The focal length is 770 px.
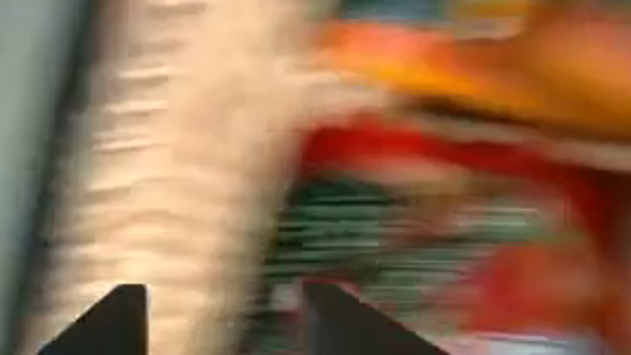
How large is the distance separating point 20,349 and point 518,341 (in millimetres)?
264

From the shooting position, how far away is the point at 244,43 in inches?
11.86

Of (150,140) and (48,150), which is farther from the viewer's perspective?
(48,150)

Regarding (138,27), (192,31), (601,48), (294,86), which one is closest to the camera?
(601,48)

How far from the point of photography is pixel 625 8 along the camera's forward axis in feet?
0.478

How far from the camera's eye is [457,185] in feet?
0.534

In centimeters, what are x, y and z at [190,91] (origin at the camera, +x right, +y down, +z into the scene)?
(-5.3, -3.6, 31.8)

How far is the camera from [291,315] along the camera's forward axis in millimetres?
162

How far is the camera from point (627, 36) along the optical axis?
14.6 centimetres

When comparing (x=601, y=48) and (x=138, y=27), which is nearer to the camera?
(x=601, y=48)

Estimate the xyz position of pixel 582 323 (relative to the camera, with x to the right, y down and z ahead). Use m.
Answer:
(0.050, 0.028, 0.161)

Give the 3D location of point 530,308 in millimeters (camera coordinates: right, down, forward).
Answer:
(41, 26, 162)

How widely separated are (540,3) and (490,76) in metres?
0.016

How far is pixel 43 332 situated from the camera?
349 millimetres

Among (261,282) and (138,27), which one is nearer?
(261,282)

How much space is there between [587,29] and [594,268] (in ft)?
0.152

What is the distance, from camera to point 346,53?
0.561 feet

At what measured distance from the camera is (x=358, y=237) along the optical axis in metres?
0.163

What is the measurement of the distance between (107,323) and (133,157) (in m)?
0.255

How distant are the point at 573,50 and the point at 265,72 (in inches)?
6.19

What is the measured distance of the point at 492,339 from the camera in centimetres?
16.3

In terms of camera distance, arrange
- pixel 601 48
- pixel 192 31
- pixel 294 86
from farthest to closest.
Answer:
pixel 192 31
pixel 294 86
pixel 601 48

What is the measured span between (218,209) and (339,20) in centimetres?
13.7
